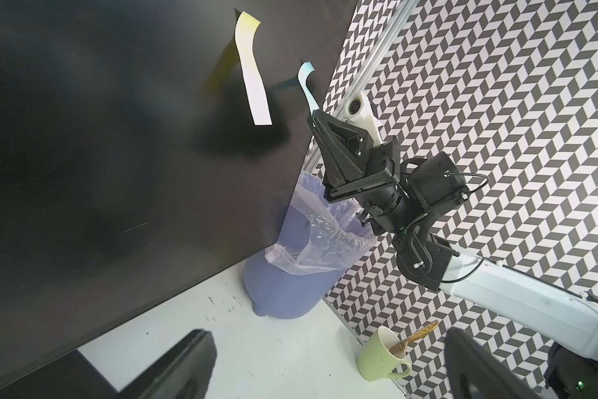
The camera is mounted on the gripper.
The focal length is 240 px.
The separation between the fingertips and the lined bin at [285, 284] measures 424 millimetres.
